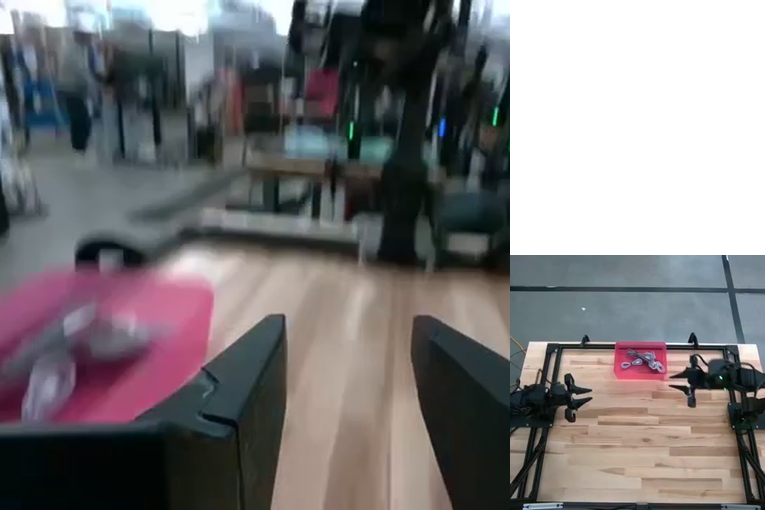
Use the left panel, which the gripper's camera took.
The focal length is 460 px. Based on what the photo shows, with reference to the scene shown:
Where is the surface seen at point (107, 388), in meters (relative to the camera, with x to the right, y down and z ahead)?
(-0.124, 0.114, 0.410)

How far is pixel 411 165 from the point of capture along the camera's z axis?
652 mm

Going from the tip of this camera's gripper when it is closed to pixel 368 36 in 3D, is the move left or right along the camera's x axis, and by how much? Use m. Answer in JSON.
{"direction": "right", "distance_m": 0.085}

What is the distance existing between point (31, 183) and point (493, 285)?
389.4 cm

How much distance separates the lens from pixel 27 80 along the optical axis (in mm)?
4314

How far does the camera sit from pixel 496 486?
0.064 meters

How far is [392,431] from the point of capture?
351 millimetres

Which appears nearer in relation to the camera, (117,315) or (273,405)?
(273,405)

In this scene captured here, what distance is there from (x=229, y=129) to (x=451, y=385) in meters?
4.838

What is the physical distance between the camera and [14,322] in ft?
1.557

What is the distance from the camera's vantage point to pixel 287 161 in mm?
1727

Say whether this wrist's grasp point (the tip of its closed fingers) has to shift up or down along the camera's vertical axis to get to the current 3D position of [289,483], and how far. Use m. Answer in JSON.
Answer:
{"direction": "down", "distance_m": 0.134}

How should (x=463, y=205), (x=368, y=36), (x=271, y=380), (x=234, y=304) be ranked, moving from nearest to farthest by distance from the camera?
1. (x=271, y=380)
2. (x=368, y=36)
3. (x=234, y=304)
4. (x=463, y=205)

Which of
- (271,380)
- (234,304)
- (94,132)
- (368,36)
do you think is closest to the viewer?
(271,380)

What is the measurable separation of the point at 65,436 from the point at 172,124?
5.065 metres

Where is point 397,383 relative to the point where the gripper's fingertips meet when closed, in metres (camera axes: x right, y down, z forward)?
(0.107, 0.099, 0.305)

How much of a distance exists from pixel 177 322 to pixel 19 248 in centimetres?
311.7

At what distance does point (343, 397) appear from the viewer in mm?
396

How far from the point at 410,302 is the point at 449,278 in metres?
0.120

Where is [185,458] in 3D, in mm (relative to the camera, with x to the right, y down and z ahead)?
(-6, 18, 41)

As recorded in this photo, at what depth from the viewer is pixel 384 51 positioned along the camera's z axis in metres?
0.436

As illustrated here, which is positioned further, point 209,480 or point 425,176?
point 425,176

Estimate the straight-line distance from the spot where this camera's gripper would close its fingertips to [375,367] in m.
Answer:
0.356

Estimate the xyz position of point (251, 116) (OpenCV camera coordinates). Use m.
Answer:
(-0.018, -1.370, 4.607)

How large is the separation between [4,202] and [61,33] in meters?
2.115

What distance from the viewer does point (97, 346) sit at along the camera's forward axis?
41.7 cm

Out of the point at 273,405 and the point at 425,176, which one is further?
the point at 425,176
